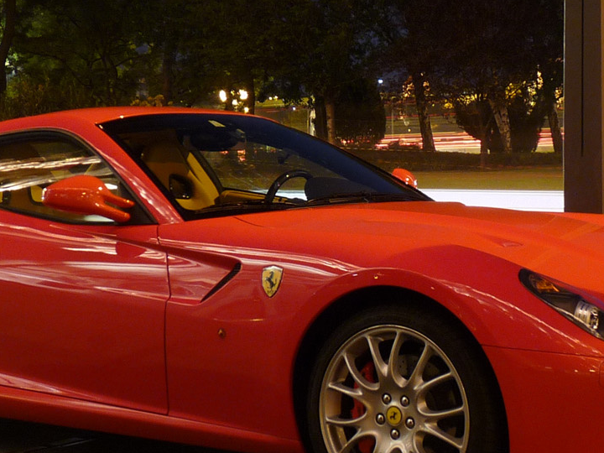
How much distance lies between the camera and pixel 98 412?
5.06 metres

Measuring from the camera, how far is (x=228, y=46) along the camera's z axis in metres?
42.3

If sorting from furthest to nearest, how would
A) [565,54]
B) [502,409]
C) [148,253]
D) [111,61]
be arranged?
1. [111,61]
2. [565,54]
3. [148,253]
4. [502,409]

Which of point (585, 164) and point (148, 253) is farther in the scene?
point (585, 164)

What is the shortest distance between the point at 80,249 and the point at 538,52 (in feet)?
118

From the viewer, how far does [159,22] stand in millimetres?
49037

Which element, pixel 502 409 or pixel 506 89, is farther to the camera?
pixel 506 89

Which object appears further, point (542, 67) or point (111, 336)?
point (542, 67)

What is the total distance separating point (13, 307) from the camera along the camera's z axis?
5.29 metres

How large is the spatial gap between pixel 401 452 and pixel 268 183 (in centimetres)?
146

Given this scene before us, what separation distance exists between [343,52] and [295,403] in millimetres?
37194

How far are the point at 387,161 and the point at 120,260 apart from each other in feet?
119

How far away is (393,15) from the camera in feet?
141

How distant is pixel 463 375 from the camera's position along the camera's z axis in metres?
4.21

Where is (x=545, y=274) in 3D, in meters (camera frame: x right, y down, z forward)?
(0.76, 0.15, 4.31)

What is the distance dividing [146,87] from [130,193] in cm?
5297

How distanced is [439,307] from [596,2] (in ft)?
10.7

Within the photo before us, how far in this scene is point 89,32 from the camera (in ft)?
171

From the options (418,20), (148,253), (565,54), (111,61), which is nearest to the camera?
(148,253)

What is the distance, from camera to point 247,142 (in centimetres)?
569

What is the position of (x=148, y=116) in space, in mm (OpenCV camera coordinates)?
(-613, -441, 5592)

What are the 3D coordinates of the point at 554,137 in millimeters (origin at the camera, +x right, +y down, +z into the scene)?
(7866, -2752, 42842)

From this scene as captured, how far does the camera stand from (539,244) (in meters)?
4.60
